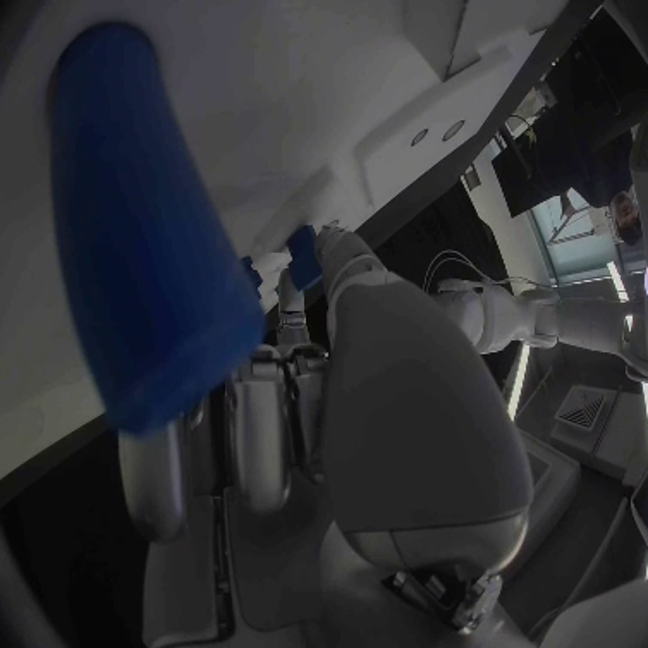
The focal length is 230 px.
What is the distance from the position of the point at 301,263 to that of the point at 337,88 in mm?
83

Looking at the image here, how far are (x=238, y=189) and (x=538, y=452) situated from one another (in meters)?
3.166

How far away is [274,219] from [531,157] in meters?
1.449

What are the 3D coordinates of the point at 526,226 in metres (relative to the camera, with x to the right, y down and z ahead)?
(2.766, -1.098, 2.292)

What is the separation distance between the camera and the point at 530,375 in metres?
2.352

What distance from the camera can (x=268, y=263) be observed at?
0.177 meters

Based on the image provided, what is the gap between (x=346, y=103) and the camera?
7.8 cm

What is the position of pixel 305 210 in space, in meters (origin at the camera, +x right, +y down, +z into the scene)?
(-0.011, -0.051, 0.123)

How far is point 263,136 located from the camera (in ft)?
0.226

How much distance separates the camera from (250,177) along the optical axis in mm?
83

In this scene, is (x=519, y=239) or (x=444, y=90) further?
(x=519, y=239)

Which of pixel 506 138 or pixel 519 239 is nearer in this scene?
pixel 506 138

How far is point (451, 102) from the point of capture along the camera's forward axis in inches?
3.93

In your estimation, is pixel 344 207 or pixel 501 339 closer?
pixel 344 207

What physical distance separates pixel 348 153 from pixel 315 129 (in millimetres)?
37

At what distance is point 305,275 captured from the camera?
141mm

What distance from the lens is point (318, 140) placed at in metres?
0.089
